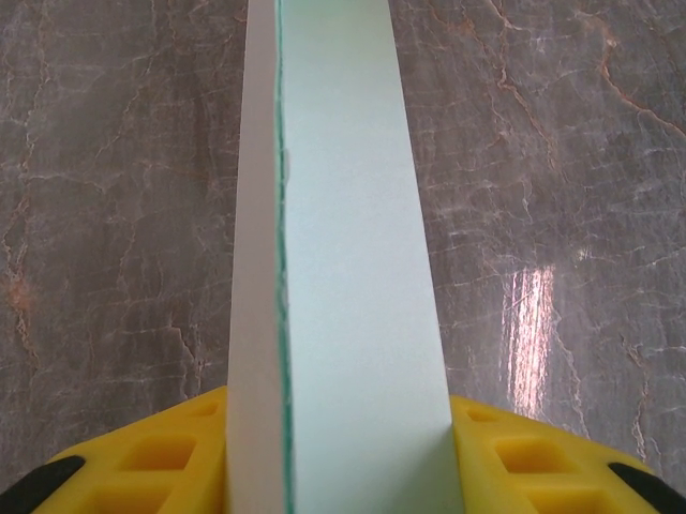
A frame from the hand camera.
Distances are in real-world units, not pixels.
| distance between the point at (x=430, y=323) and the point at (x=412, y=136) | 7 inches |
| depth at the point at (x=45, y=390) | 7 inches |
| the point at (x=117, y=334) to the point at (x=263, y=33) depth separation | 3 inches |
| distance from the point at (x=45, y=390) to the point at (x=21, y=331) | 1 inch |
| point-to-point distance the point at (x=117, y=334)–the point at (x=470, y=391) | 6 inches |
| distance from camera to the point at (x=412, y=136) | 9 inches |
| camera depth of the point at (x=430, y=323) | 3 inches |
